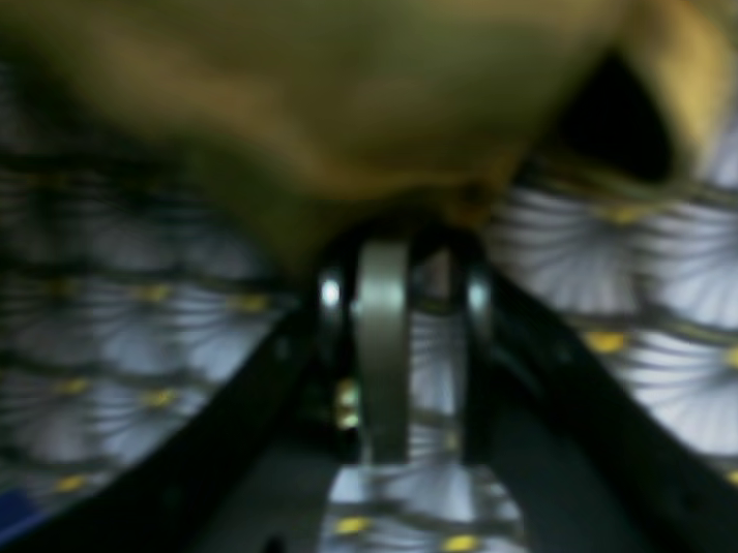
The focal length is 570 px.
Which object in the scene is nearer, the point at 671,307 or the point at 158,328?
the point at 671,307

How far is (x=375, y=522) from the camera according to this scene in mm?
138

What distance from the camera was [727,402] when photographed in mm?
107

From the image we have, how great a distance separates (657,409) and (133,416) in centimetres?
12.9

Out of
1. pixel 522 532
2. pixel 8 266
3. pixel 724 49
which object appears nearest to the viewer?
pixel 724 49

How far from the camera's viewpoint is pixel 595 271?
4.45 inches

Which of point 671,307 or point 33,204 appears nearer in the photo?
point 671,307

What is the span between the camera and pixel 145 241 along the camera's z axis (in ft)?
0.48

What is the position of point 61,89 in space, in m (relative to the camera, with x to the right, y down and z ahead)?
(-0.075, -0.046, 0.150)

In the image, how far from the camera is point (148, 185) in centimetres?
14.5

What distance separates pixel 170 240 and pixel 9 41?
64 millimetres

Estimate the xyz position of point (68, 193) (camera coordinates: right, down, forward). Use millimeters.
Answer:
(-75, -21, 153)

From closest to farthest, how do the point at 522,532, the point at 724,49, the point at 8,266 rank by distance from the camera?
the point at 724,49
the point at 522,532
the point at 8,266

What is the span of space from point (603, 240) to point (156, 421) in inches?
4.66

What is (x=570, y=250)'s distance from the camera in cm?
11.4

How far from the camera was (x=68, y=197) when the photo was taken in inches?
6.03

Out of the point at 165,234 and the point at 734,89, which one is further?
the point at 165,234

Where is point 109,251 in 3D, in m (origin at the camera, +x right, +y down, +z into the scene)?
(-0.065, -0.006, 0.151)

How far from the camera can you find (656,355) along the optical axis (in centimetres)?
11.1

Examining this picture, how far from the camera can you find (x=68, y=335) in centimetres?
15.7

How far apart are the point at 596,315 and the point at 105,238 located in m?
0.12

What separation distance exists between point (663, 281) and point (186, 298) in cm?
11.0

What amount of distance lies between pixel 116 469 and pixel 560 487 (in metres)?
0.13
